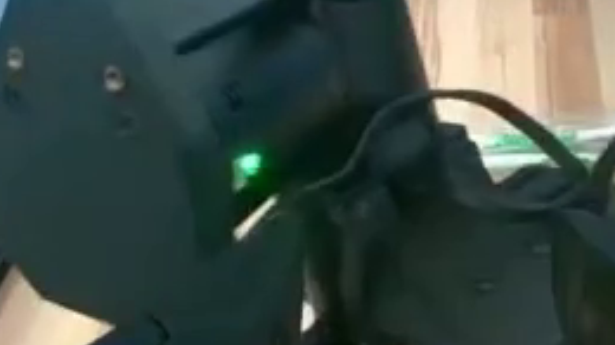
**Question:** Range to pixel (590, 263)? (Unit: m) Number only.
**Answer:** 0.090

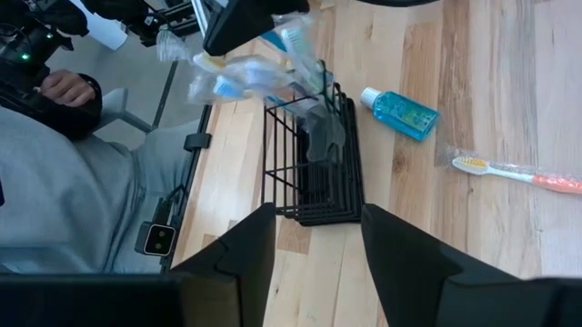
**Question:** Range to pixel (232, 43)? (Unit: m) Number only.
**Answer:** 0.209

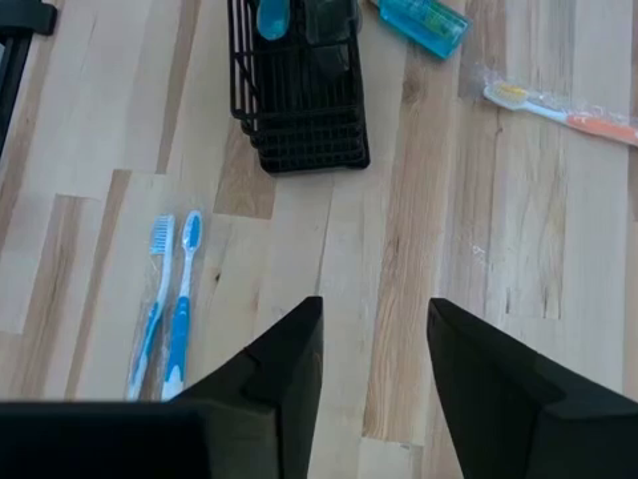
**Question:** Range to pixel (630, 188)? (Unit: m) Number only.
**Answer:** 0.309

